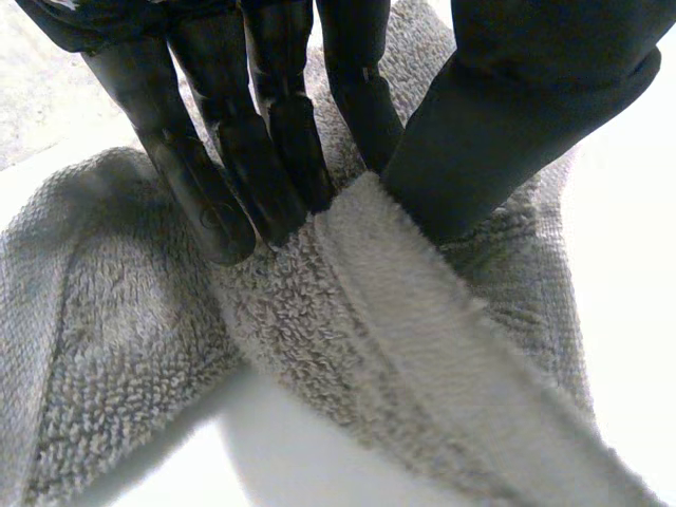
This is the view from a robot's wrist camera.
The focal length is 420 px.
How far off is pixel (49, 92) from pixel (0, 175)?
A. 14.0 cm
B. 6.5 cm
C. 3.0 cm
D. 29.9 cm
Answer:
A
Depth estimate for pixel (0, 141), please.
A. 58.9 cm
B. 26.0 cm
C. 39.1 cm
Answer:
A
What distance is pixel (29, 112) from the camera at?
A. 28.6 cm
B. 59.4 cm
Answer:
B
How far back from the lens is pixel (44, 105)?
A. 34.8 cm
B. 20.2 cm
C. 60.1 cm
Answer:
C
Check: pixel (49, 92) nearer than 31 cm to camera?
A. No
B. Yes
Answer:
A
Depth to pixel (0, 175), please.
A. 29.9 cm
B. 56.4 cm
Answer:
B
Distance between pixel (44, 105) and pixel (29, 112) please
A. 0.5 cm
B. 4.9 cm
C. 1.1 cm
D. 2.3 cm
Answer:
D
